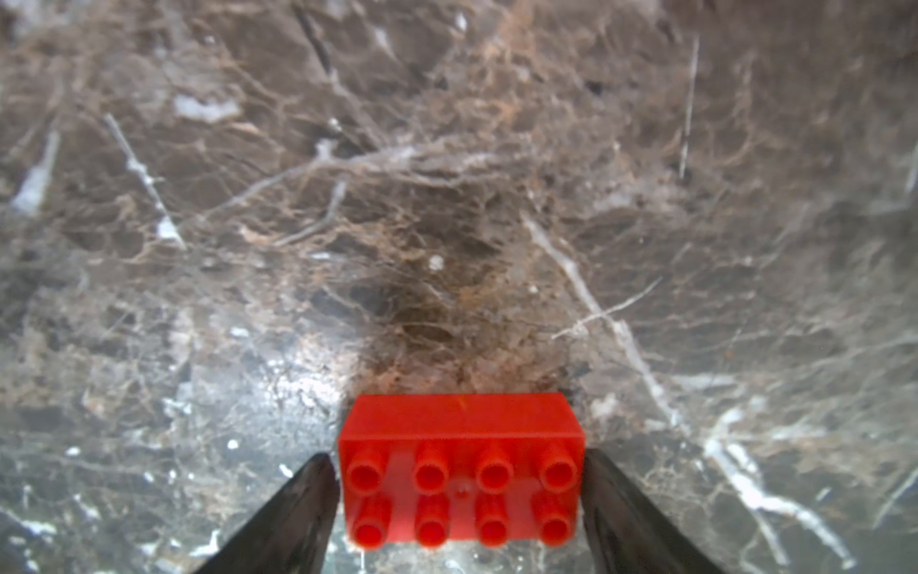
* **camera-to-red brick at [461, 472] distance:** 8 centimetres
